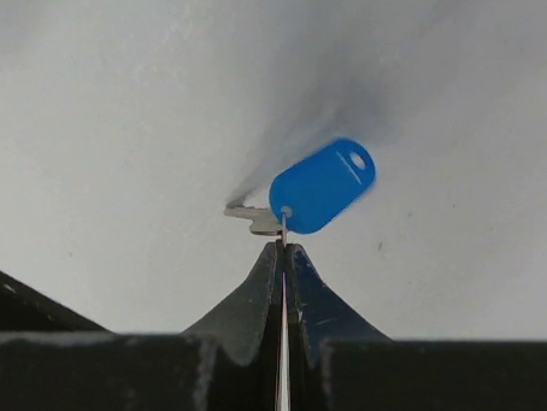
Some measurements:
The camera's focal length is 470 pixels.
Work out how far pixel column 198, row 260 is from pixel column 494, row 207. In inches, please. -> 5.2 in
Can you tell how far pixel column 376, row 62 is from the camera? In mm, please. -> 160 mm
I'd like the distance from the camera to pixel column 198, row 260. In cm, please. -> 21.7 cm
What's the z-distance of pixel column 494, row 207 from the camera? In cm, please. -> 19.3 cm
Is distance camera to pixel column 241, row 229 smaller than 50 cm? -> yep
